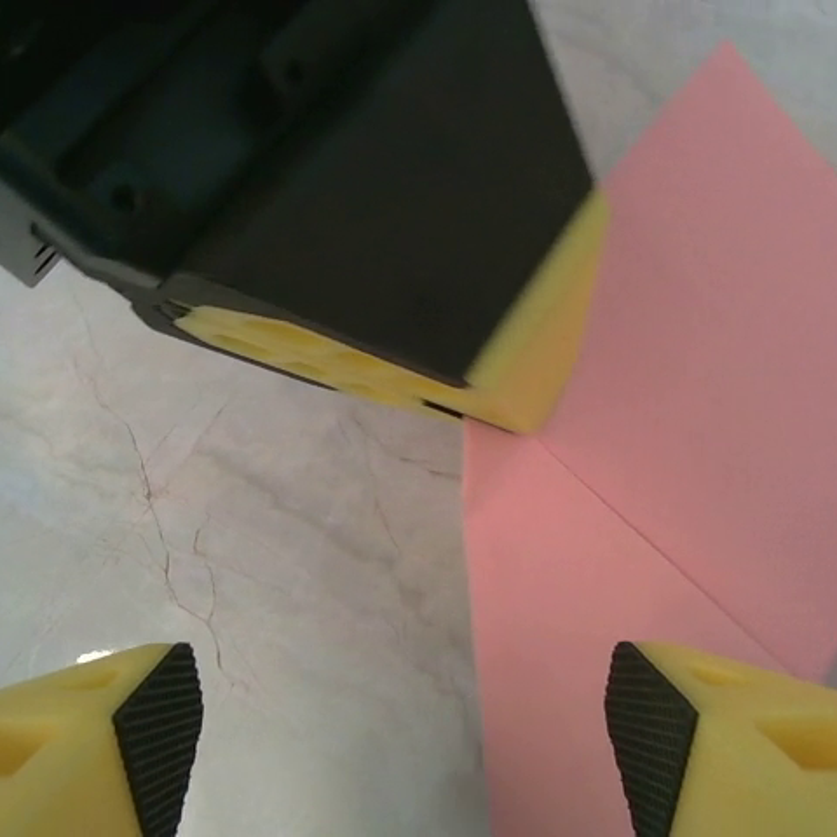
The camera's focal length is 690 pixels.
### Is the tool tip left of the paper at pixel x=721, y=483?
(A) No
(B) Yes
(B) Yes

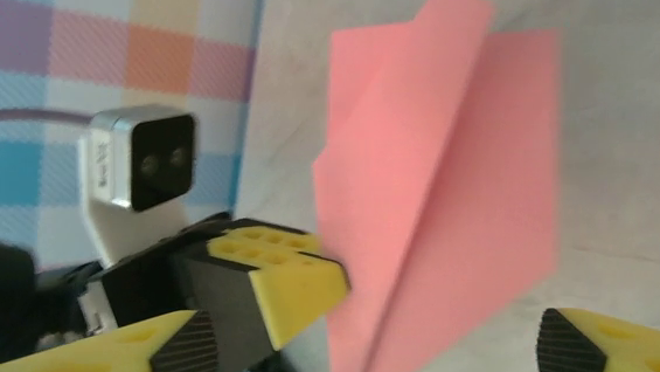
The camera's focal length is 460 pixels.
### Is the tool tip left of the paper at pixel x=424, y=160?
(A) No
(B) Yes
(B) Yes

